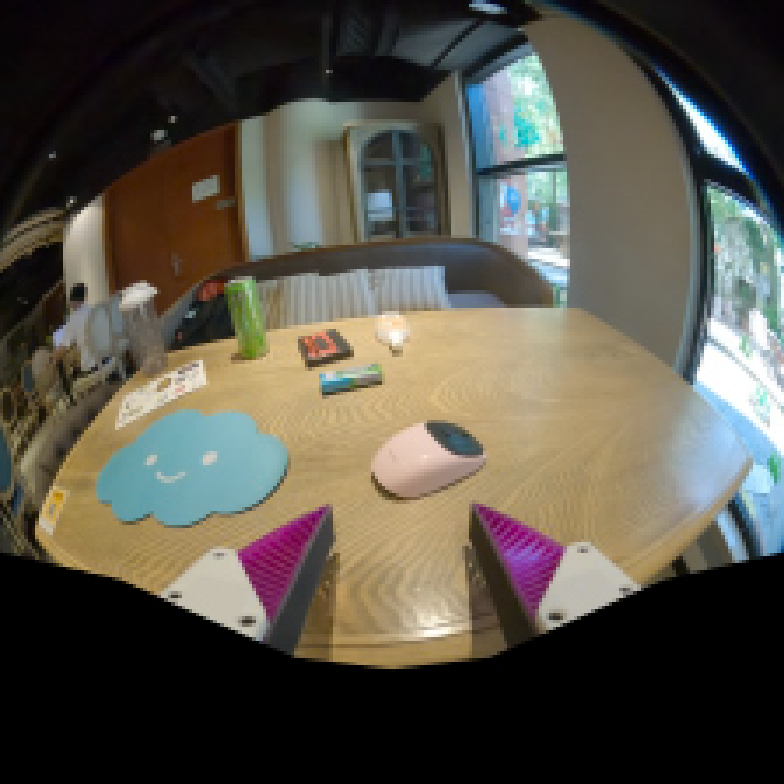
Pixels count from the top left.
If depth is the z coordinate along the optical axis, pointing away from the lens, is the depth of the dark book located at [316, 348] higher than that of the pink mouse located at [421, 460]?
Yes.
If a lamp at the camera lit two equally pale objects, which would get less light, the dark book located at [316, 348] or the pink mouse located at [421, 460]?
The dark book.
